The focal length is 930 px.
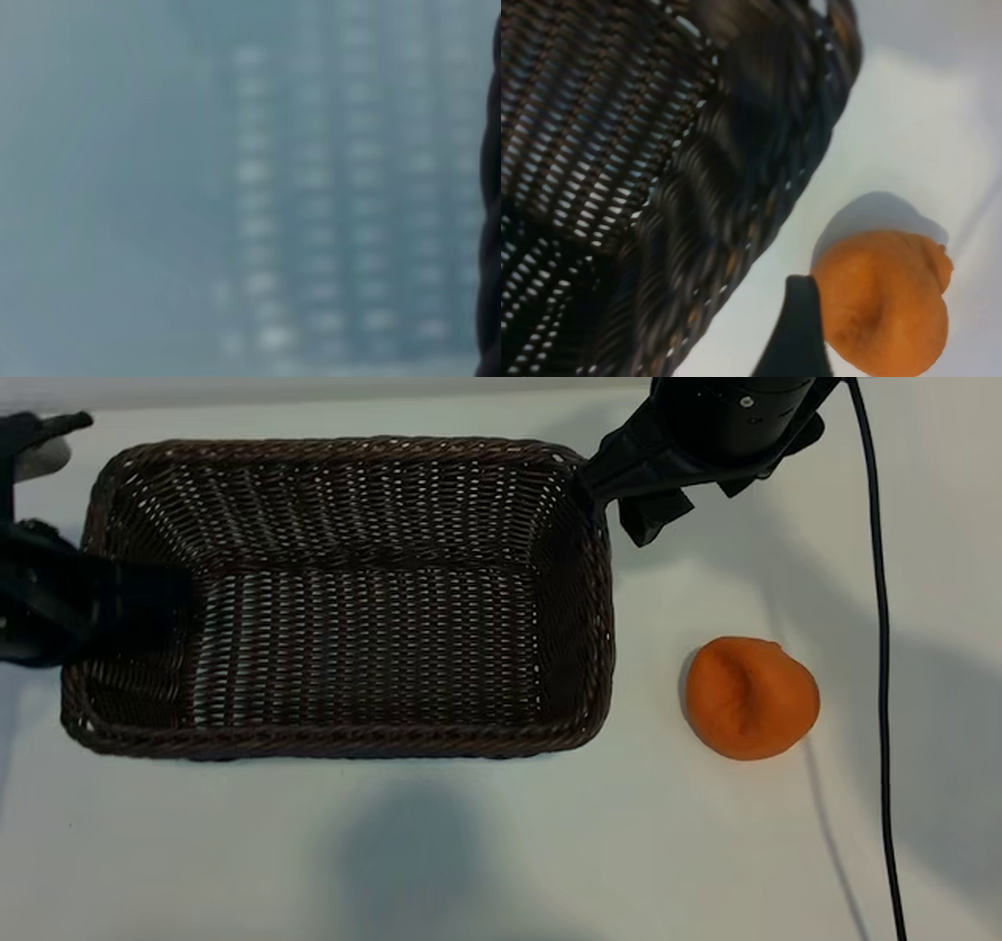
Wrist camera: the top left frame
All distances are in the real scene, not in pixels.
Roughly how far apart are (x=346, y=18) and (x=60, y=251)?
0.075m

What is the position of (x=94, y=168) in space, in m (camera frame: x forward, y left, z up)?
(0.180, 0.030, 0.004)

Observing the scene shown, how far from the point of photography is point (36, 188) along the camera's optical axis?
0.177 m

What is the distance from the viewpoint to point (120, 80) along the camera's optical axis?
0.181 metres

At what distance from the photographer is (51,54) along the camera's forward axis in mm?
177

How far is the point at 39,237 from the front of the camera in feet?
0.580

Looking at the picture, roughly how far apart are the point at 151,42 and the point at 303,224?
0.048 metres

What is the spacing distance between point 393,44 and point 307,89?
0.86 inches

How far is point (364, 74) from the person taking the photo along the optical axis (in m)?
0.195

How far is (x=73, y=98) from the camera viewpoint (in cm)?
17.9

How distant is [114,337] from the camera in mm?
181

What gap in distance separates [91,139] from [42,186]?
0.013 m

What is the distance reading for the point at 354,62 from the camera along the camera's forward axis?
0.195 meters

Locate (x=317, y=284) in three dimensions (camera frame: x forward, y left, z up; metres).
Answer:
(0.192, -0.014, -0.019)

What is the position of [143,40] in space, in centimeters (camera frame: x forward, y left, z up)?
(18.3, 2.1, 2.9)

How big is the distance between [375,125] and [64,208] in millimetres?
67

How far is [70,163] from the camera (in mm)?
178
